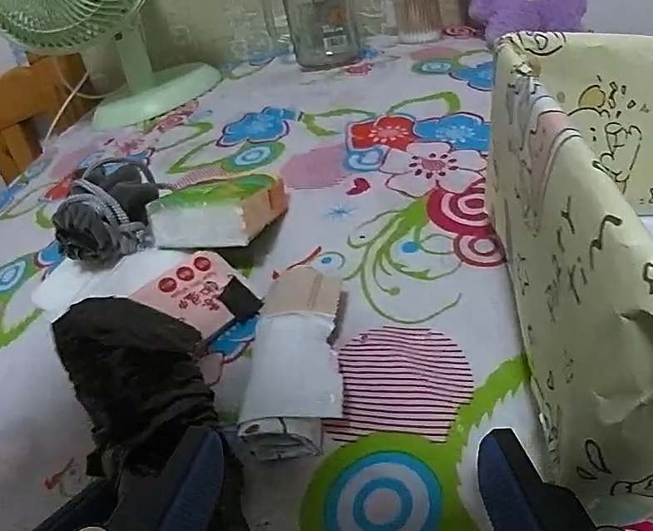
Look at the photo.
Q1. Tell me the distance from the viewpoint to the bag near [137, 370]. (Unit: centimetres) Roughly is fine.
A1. 16

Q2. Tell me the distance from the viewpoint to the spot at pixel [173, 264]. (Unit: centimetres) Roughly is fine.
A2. 24

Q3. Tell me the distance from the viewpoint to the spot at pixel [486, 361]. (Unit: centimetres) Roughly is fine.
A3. 18

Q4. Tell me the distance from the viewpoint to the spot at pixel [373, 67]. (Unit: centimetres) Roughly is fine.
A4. 52

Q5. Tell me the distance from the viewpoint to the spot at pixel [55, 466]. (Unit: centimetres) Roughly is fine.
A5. 18

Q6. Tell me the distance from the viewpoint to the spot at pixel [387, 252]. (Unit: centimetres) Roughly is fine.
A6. 25

